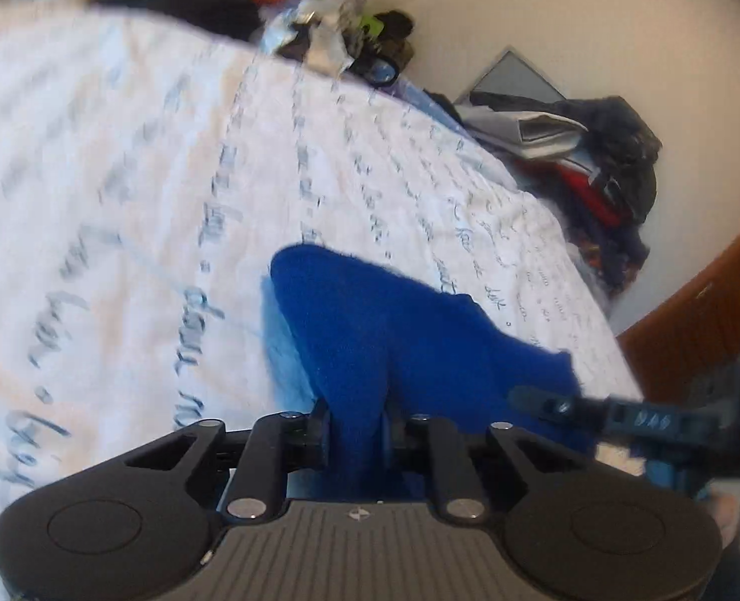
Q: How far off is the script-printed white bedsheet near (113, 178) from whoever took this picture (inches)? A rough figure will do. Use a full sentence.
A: The script-printed white bedsheet near (113, 178) appears at a camera distance of 7in.
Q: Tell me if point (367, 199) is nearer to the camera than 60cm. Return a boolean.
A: true
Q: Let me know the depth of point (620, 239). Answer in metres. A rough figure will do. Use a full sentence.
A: In camera coordinates, point (620, 239) has a depth of 1.50m.
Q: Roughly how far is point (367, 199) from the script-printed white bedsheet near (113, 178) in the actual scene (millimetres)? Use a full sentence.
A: Measured in 3D, the distance from point (367, 199) to the script-printed white bedsheet near (113, 178) is 216mm.
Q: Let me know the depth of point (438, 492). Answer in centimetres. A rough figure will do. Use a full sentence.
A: The distance between the lens and point (438, 492) is 6cm.
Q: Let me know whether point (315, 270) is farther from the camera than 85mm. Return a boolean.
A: true
